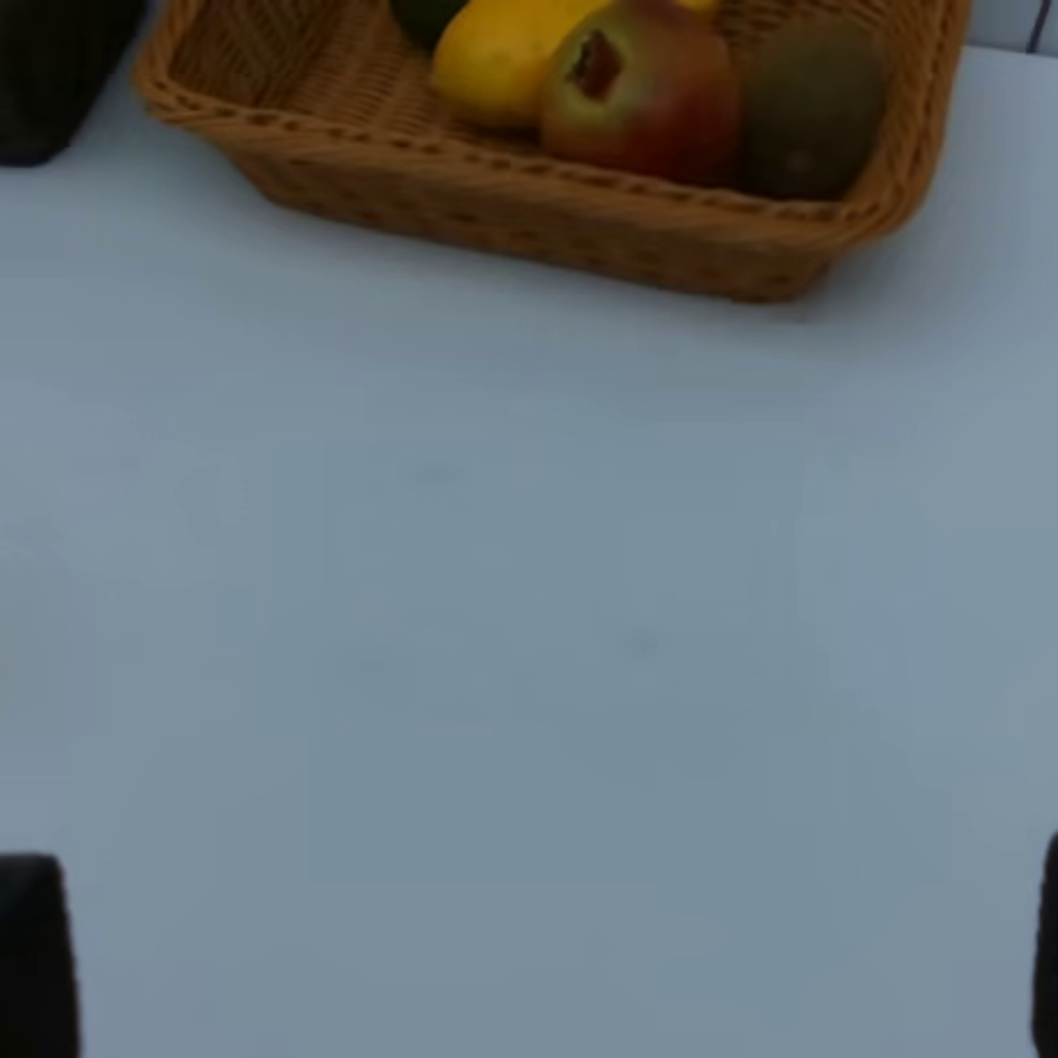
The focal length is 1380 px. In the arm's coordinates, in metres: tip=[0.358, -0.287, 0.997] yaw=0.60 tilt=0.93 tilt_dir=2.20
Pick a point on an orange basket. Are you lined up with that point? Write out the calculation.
Orange basket: pixel (534, 208)
Where the gripper would land if lowered straight down: below the picture
Offset right in the picture: about -0.002 m
Offset up in the picture: about 0.339 m
Picture right, in the arm's axes = (cos(yaw), sin(yaw)) = (cos(0.60), sin(0.60)) = (0.825, 0.565)
Picture up, in the arm's axes = (-sin(yaw), cos(yaw)) = (-0.565, 0.825)
Move = offset right * picture right + offset up * picture up = -0.002 * (0.825, 0.565) + 0.339 * (-0.565, 0.825) = (-0.193, 0.279) m
Target = tip + move = (0.358, -0.287) + (-0.193, 0.279) = (0.165, -0.008) m
Distance to move = sqrt((-0.193)^2 + 0.279^2) = 0.339 m
Lined up (within 0.02 m)? 0.339 >= 0.02, so no
